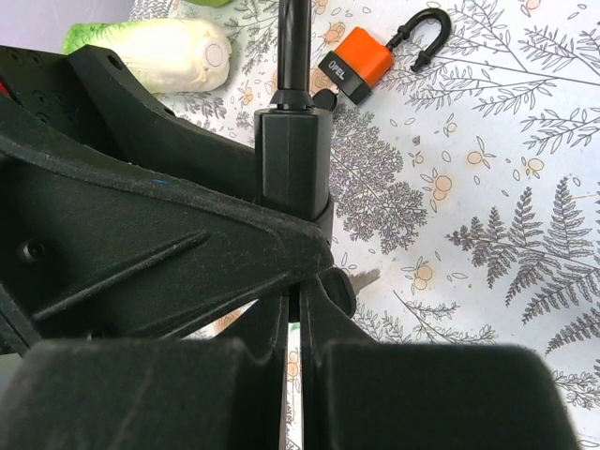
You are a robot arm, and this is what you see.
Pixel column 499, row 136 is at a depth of 8.8 in.
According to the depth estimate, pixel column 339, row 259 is 11.1 in from the camera.
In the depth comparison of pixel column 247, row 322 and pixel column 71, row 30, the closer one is pixel column 247, row 322.
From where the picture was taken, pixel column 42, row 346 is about 1.4 in away.
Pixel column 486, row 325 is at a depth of 8.5 in.
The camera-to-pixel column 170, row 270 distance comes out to 4.1 in.
